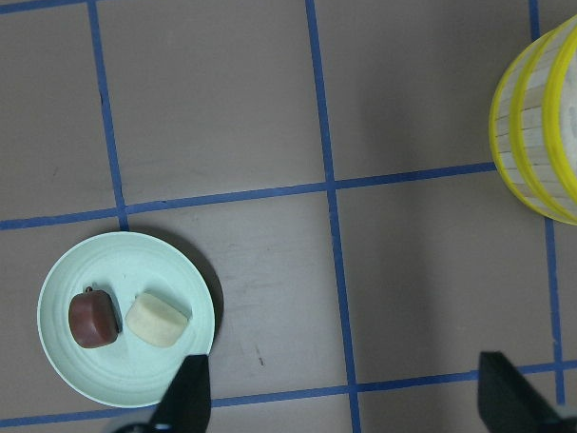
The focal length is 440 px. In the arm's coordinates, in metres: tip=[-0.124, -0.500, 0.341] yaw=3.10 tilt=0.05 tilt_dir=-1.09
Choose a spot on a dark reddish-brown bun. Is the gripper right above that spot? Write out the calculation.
Dark reddish-brown bun: at (93, 320)
Going straight down, the gripper lands at: (325, 237)
Gap right in the picture: about -0.252 m
Gap up in the picture: about -0.084 m
Picture right, in the arm's axes = (cos(yaw), sin(yaw)) = (cos(3.10), sin(3.10)) = (-0.999, 0.042)
Picture up, in the arm's axes = (-sin(yaw), cos(yaw)) = (-0.042, -0.999)
Move = gap right * picture right + gap up * picture up = -0.252 * (-0.999, 0.042) + (-0.084) * (-0.042, -0.999) = (0.255, 0.073) m
Target = tip + move = (-0.124, -0.500) + (0.255, 0.073) = (0.131, -0.427) m
Length of the move = sqrt(0.255^2 + 0.073^2) = 0.265 m
Lined up (within 0.02 m)? 0.265 >= 0.02, so no
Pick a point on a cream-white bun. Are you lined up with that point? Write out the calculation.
Cream-white bun: at (159, 320)
Going straight down, the gripper lands at: (325, 237)
Gap right in the picture: about -0.181 m
Gap up in the picture: about -0.084 m
Picture right, in the arm's axes = (cos(yaw), sin(yaw)) = (cos(3.10), sin(3.10)) = (-0.999, 0.042)
Picture up, in the arm's axes = (-sin(yaw), cos(yaw)) = (-0.042, -0.999)
Move = gap right * picture right + gap up * picture up = -0.181 * (-0.999, 0.042) + (-0.084) * (-0.042, -0.999) = (0.184, 0.076) m
Target = tip + move = (-0.124, -0.500) + (0.184, 0.076) = (0.060, -0.424) m
Length of the move = sqrt(0.184^2 + 0.076^2) = 0.199 m
Lined up (within 0.02 m)? 0.199 >= 0.02, so no
